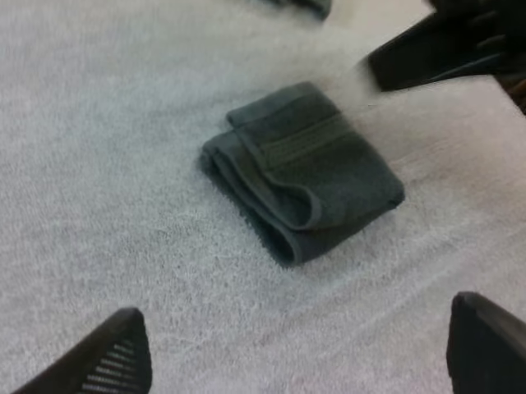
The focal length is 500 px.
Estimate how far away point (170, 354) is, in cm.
29.1
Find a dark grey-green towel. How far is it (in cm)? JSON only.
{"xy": [304, 176], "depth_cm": 37.3}
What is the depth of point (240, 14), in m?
0.481
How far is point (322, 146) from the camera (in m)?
0.396
